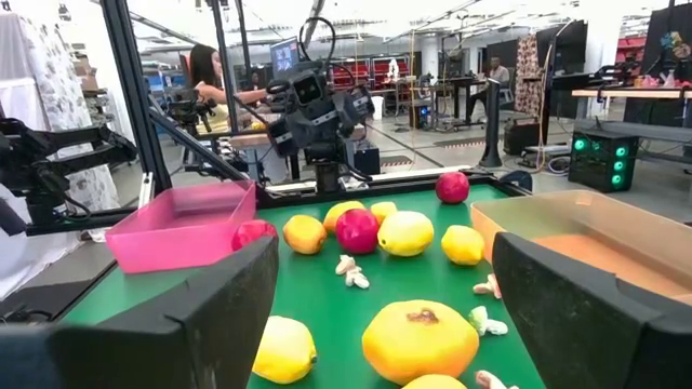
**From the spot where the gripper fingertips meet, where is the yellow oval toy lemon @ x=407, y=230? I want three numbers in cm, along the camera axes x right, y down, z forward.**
(7.4, 3.4, 38.1)

